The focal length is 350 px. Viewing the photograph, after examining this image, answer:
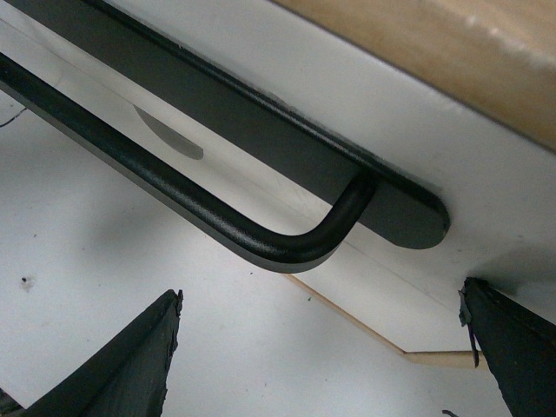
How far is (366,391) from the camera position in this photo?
9.21 inches

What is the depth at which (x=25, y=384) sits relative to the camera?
0.222 metres

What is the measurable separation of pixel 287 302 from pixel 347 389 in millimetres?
71

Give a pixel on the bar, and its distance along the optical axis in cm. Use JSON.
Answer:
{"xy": [339, 218], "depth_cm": 8.0}

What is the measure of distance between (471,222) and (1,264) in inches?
11.94

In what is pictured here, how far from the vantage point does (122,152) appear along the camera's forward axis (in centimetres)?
9.0

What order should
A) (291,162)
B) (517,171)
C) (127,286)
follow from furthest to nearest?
(127,286) > (291,162) > (517,171)

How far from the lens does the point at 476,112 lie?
0.063 meters

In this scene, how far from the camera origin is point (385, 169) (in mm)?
78

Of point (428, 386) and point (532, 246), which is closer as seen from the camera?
point (532, 246)

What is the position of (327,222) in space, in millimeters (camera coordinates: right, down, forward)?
(11, 2, 80)

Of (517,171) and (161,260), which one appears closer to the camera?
(517,171)

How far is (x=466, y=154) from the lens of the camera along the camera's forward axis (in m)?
0.067

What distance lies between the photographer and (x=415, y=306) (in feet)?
0.467

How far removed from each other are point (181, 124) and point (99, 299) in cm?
16.8

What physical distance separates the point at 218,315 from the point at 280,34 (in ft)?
0.701

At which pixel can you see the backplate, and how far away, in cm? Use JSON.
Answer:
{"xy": [417, 218], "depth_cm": 8.2}

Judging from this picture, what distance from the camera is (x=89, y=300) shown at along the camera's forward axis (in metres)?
0.245

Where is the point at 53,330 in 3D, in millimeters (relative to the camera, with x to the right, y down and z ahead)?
(-155, 81, 236)
